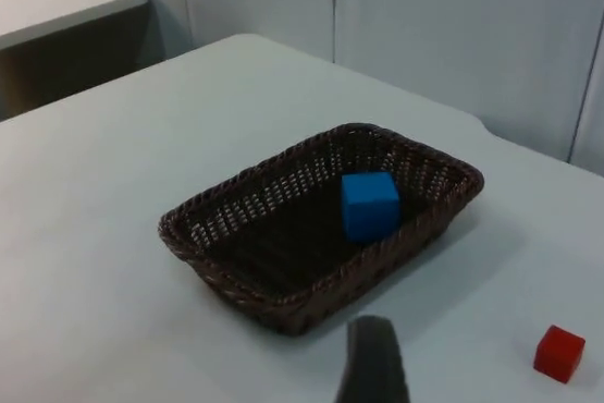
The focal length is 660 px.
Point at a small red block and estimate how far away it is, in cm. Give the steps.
Pixel: (559, 353)
Opposite edges: (548, 375), (568, 332)
Span in the image = √((568 - 548)² + (375 - 332)²) = 47 px
Physical span ≈ 3.9 cm
Distance from the camera = focal length · physical span / span in the image = 660 · 3.9 / 47 = 54.8 cm
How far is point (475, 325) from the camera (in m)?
0.599
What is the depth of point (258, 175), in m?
0.694
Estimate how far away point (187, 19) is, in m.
1.312
